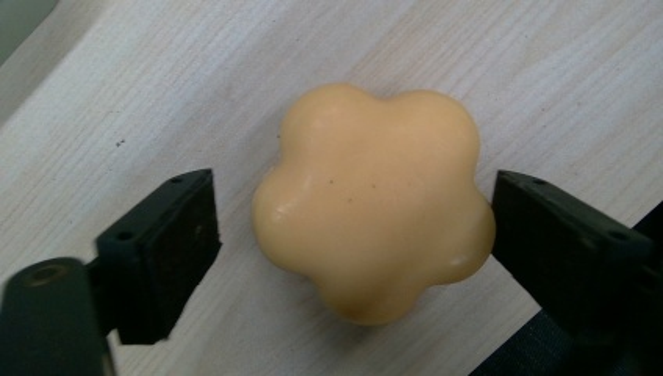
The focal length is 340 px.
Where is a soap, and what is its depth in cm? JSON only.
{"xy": [371, 215], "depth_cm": 8.2}
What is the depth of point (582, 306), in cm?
6.7
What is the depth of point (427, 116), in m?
0.082
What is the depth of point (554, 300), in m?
0.074
